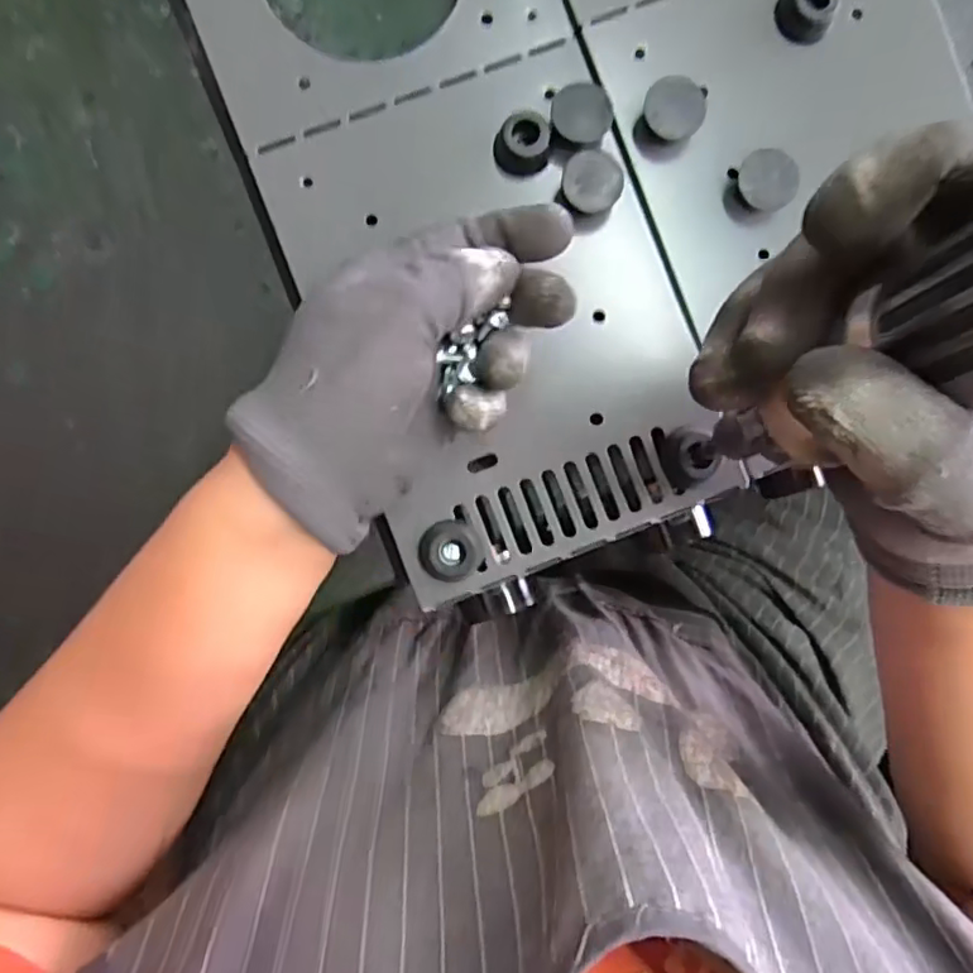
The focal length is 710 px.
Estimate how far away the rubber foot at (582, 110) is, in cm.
29.5
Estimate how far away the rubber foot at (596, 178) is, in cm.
29.1
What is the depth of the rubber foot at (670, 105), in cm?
29.4
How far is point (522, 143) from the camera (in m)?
0.288
